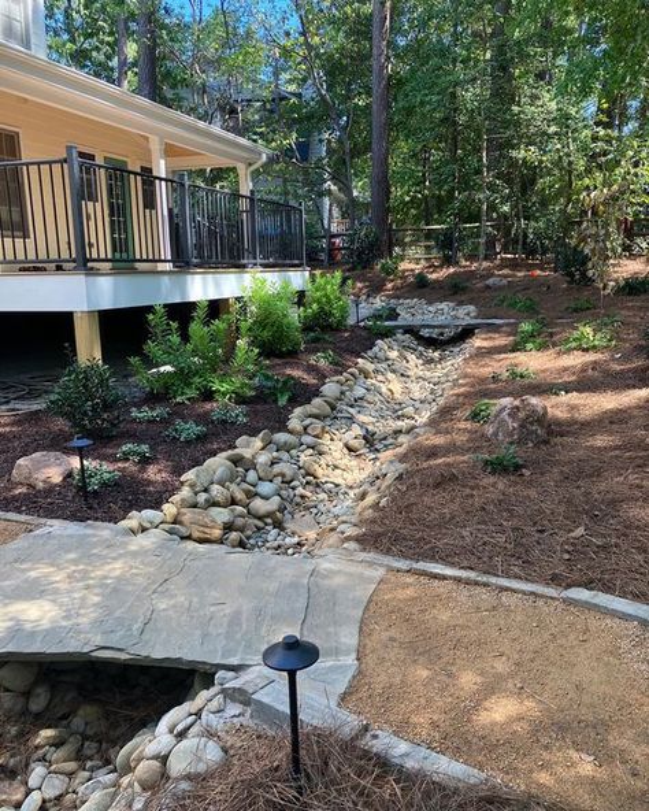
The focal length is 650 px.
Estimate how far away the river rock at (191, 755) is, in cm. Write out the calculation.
Edges: (165, 766), (225, 754)
Physical span ≈ 19.2 cm
Span in the image = √((225 - 165)² + (766 - 754)²) = 61 px
Distance from the camera = focal length × physical span / span in the image = 650 × 19.2 / 61 = 204.6 cm
